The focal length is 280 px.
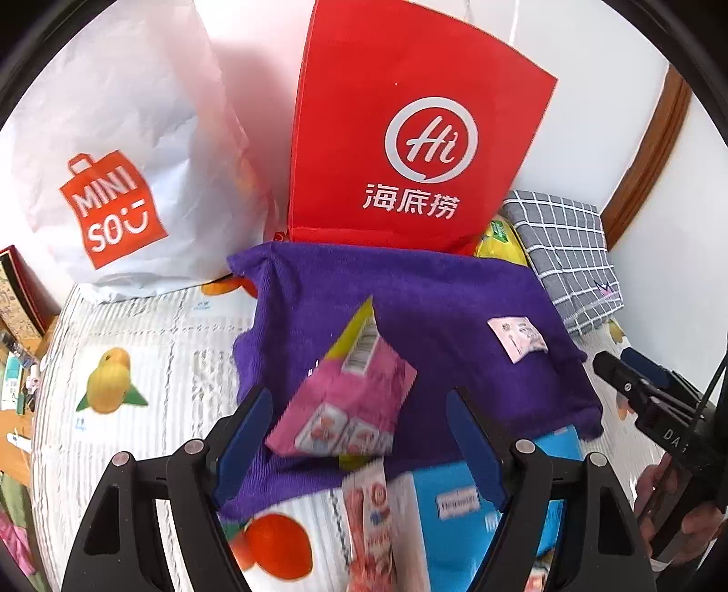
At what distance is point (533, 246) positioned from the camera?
0.315 meters

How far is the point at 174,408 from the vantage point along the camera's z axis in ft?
0.570

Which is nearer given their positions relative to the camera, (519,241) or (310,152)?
(310,152)

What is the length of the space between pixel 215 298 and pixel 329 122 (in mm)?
186

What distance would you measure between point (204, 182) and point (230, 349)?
0.134 meters

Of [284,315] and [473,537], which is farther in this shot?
[284,315]

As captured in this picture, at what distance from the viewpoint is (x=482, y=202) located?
25.6cm

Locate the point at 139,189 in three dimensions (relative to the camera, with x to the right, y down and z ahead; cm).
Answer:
(-15.7, -9.1, 13.8)

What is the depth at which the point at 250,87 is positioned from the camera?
20.2 centimetres

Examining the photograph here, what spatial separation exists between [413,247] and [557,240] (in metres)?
0.272

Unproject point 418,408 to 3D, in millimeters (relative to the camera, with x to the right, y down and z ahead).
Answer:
(48, 74, 215)

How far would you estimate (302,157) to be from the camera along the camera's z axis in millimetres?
193

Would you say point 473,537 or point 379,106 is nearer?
point 473,537

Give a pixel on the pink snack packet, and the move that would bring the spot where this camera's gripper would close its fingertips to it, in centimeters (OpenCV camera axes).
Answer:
[346,401], offset (-0.6, 1.0, 1.3)

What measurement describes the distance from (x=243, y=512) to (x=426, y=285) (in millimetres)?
273

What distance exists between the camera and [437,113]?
0.172m

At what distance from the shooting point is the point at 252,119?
23.4 centimetres

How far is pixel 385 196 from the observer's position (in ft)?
0.783
